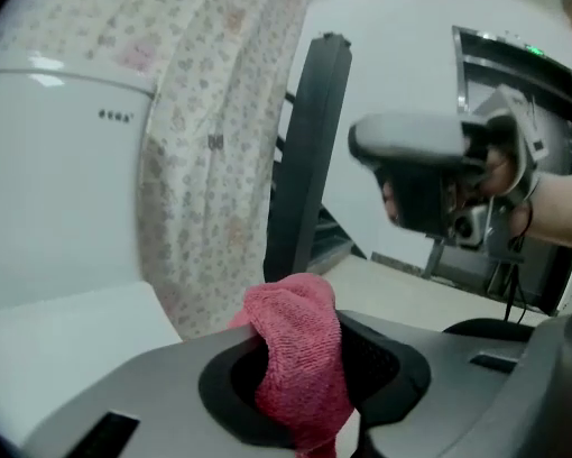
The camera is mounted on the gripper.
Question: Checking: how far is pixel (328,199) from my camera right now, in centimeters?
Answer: approximately 194 centimeters

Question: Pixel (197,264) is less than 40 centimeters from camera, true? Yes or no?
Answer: no

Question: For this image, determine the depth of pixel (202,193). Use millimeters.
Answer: approximately 519 millimeters

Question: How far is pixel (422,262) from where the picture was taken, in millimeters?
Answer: approximately 1519 millimeters

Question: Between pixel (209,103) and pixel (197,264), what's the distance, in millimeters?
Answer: approximately 520 millimeters

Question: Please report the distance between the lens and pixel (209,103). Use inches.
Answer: approximately 17 inches

